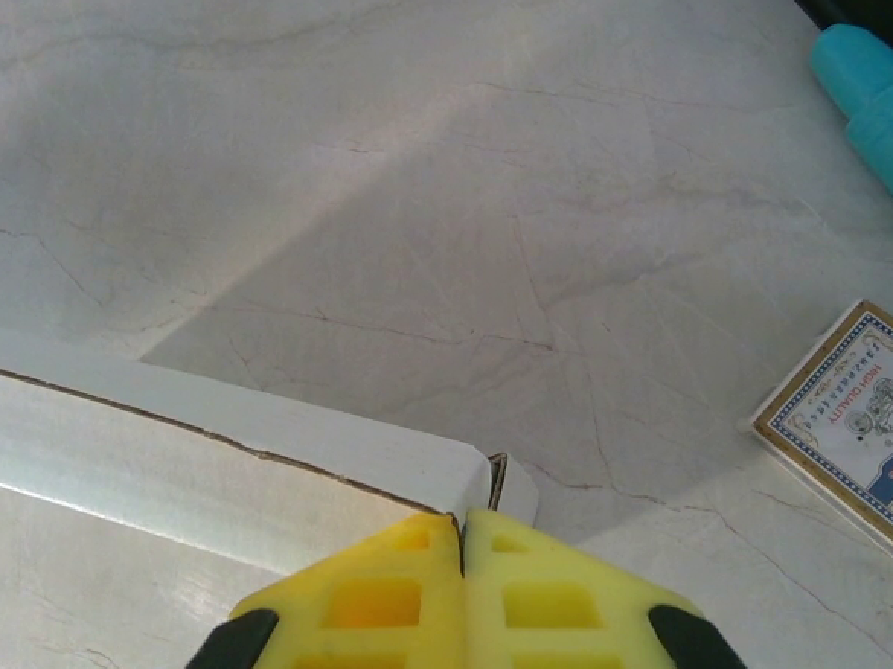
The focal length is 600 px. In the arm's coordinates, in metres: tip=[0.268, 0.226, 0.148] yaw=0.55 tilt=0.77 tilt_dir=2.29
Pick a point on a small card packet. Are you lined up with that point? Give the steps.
Small card packet: at (866, 436)
Where the gripper would land if lowered vertically: (520, 519)
Offset right in the image ≈ 0.113 m
Offset up in the image ≈ 0.024 m
Image right, in the arm's axes = (cos(yaw), sin(yaw)) = (cos(0.55), sin(0.55)) = (0.853, 0.523)
Image up, in the arm's axes = (-sin(yaw), cos(yaw)) = (-0.523, 0.853)
Move = offset right × image right + offset up × image up = 0.113 × (0.853, 0.523) + 0.024 × (-0.523, 0.853) = (0.084, 0.080) m
Target = tip + move = (0.268, 0.226) + (0.084, 0.080) = (0.352, 0.306) m
Length of the move = √(0.084² + 0.080²) = 0.116 m
Lined up (within 0.02 m)? 0.116 ≥ 0.02, so no
